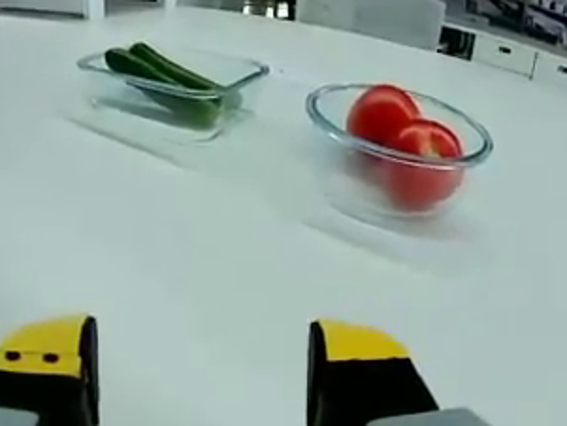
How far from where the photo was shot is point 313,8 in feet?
3.893

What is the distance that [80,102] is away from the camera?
16.57 inches

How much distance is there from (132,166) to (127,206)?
0.059m

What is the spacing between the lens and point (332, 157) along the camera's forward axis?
0.383m

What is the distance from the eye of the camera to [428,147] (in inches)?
11.22

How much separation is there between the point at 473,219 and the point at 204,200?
0.754ft

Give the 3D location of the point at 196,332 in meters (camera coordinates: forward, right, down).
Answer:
(0.199, -0.043, 0.064)

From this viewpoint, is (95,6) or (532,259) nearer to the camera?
(532,259)

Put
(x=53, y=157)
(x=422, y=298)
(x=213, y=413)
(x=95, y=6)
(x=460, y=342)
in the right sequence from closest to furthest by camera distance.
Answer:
1. (x=213, y=413)
2. (x=460, y=342)
3. (x=422, y=298)
4. (x=53, y=157)
5. (x=95, y=6)

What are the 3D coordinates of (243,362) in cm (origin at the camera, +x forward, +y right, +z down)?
(19.0, -1.7, 7.6)

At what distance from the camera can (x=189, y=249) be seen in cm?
25.2

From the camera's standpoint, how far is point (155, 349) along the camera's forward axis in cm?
18.6

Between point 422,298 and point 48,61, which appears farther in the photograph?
point 48,61

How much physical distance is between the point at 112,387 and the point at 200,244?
4.61 inches

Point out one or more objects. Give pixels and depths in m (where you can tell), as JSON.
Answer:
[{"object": "cucumbers", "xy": [161, 78]}, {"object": "bowl", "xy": [343, 180], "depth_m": 0.351}, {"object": "tomatoes", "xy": [405, 146]}]

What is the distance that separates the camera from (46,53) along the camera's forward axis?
593 millimetres

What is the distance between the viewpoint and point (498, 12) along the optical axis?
4.960m

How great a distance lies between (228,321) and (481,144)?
0.242m
